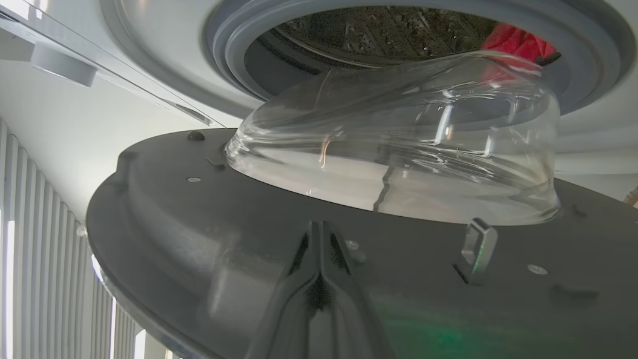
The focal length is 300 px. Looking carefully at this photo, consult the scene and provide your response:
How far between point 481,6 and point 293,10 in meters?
0.08

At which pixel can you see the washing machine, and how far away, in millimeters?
(153,30), 179 millimeters

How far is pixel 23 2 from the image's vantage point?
0.447ft

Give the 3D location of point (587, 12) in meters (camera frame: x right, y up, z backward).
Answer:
(0.105, 0.066, -0.119)

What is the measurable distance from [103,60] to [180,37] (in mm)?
66

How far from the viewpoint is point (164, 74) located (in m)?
0.24

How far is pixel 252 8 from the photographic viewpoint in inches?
5.98

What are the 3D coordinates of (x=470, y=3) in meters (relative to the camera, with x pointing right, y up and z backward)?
(0.061, 0.071, -0.125)

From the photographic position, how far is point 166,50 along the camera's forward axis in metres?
0.21

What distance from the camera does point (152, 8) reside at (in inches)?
6.17

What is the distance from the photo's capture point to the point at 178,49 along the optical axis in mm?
205

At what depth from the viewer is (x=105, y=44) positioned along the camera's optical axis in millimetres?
179

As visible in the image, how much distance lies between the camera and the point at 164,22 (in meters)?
0.17

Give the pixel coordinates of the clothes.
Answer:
(514, 39)
